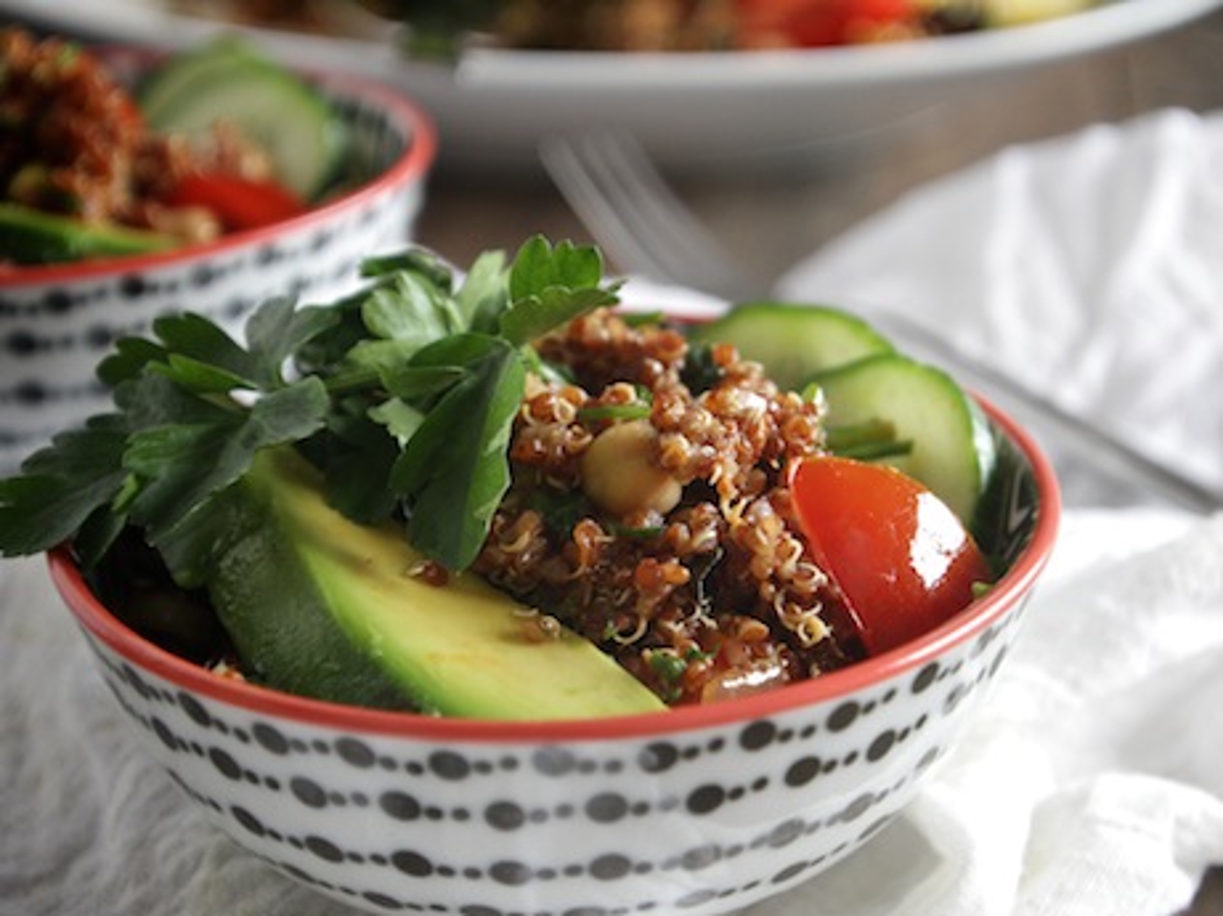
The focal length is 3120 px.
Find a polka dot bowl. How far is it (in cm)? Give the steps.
Location: (577, 787)
Edges: (218, 819), (959, 731)
Size in pixels = sqrt((959 - 218)^2 + (819 - 731)^2) = 746 px
Physical size: about 8.4 cm
Distance = focal length * physical size / size in pixels = 3120 * 8.4 / 746 = 35.1 cm
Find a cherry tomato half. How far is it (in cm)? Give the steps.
Location: (884, 548)
Edges: (805, 460), (948, 617)
Size in pixels = sqrt((948 - 805)^2 + (617 - 460)^2) = 212 px
Physical size: about 2.5 cm
Distance = focal length * physical size / size in pixels = 3120 * 2.5 / 212 = 36.8 cm
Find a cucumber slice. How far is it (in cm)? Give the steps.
Location: (794, 338)
Edges: (696, 330), (892, 346)
Size in pixels = sqrt((892 - 696)^2 + (346 - 330)^2) = 197 px
Physical size: about 2.6 cm
Distance = focal length * physical size / size in pixels = 3120 * 2.6 / 197 = 41.2 cm
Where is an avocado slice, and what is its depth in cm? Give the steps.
Location: (388, 614)
Edges: (218, 550), (664, 710)
Size in pixels = sqrt((664 - 218)^2 + (710 - 550)^2) = 474 px
Physical size: about 5.4 cm
Distance = focal length * physical size / size in pixels = 3120 * 5.4 / 474 = 35.5 cm
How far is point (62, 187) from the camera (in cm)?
49.0
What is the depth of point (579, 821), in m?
0.343
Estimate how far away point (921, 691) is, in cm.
35.5
